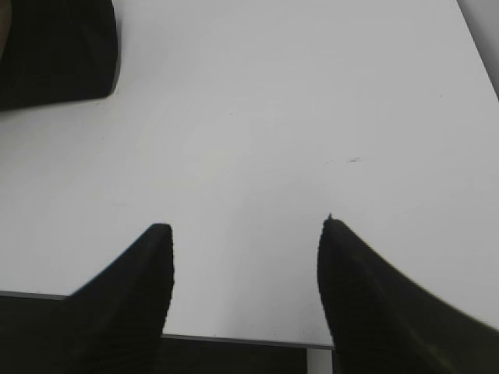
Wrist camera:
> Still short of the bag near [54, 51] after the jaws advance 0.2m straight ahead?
yes
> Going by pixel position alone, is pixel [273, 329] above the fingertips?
no
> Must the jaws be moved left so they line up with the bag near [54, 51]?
yes
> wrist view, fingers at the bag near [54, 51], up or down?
up
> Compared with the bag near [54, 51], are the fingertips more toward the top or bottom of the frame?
bottom
